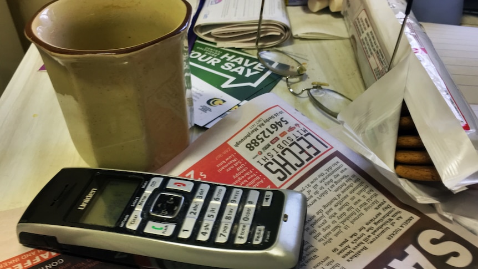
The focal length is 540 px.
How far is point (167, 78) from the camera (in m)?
0.27
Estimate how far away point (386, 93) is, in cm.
30.9
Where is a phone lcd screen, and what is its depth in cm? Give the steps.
Position in the image: (109, 202)
Opposite edges: (89, 223), (131, 180)
Apparent size = sqrt((131 - 89)^2 + (223 - 180)^2) = 60 px
Real size: about 3.0 cm
Depth = focal length * real size / apparent size = 540 * 3.0 / 60 = 27.0 cm
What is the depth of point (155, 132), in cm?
28.4
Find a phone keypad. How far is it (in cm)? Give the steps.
Position in the image: (206, 219)
Opposite edges: (135, 207), (269, 206)
Apparent size = sqrt((269 - 135)^2 + (207 - 206)^2) = 134 px
Real size: about 6.5 cm
Depth = focal length * real size / apparent size = 540 * 6.5 / 134 = 26.2 cm
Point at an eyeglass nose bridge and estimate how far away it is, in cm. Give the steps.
Position in the image: (307, 89)
Opposite edges: (287, 86), (328, 85)
Apparent size = sqrt((328 - 287)^2 + (86 - 85)^2) = 41 px
Real size: about 2.9 cm
Depth = focal length * real size / apparent size = 540 * 2.9 / 41 = 38.2 cm
